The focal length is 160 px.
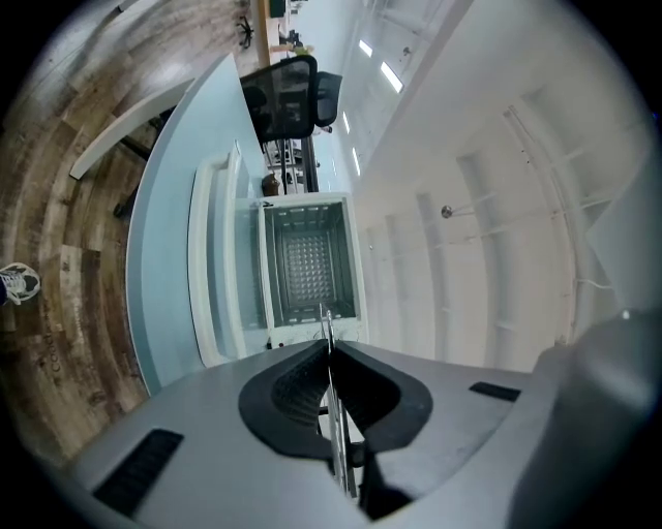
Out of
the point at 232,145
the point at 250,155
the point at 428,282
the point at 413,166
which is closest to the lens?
the point at 232,145

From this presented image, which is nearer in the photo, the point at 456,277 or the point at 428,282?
the point at 456,277

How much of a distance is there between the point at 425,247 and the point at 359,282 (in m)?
3.725

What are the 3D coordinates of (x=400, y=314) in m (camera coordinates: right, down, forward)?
(2.132, 1.483, 4.315)

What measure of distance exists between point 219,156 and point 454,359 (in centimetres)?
432.1

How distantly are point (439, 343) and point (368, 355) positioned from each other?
4.271 metres

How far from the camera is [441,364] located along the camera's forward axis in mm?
61

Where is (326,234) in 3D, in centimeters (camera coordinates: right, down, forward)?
(-1.1, -12.8, 64.0)

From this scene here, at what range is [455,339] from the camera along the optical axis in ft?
8.497

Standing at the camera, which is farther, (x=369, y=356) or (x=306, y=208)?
(x=306, y=208)

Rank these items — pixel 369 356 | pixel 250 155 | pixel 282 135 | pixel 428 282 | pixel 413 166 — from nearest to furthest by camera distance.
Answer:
pixel 369 356
pixel 250 155
pixel 282 135
pixel 413 166
pixel 428 282

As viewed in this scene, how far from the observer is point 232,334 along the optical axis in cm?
16.0

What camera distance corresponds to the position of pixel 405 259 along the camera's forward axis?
13.233ft

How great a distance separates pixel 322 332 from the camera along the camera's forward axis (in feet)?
1.152

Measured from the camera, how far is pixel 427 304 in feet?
11.181

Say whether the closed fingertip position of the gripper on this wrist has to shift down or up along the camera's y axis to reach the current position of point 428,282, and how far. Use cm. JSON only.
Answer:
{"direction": "down", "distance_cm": 36.9}

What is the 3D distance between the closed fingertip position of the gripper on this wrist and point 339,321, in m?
0.293

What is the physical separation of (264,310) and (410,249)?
13.795 feet

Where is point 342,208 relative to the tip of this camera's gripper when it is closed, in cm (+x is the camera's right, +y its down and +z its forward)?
(3.0, -20.9, 30.3)

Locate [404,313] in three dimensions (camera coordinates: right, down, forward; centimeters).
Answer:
(218.8, 140.9, 416.5)

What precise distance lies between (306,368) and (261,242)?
356mm

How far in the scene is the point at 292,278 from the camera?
0.625 metres

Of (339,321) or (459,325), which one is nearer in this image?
(339,321)

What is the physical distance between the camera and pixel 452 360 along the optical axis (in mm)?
2592

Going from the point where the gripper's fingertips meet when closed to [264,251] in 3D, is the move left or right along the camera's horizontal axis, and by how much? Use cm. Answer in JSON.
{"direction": "left", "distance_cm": 17.3}

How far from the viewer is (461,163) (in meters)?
1.998

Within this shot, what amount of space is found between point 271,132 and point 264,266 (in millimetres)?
906
